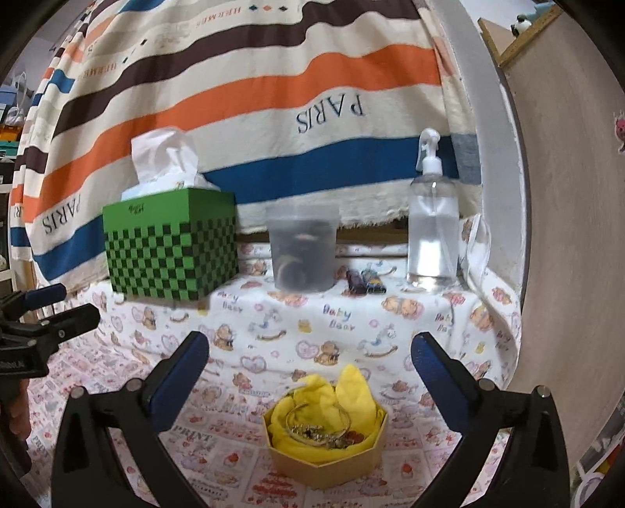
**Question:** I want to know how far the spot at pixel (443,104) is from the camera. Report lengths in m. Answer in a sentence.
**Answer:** The spot at pixel (443,104) lies at roughly 0.215 m from the camera.

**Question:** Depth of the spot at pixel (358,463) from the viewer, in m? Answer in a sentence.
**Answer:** The depth of the spot at pixel (358,463) is 0.146 m.

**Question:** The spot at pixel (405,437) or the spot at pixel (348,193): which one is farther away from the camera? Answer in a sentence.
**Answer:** Between the spot at pixel (405,437) and the spot at pixel (348,193), the greater distance from the camera belongs to the spot at pixel (348,193).

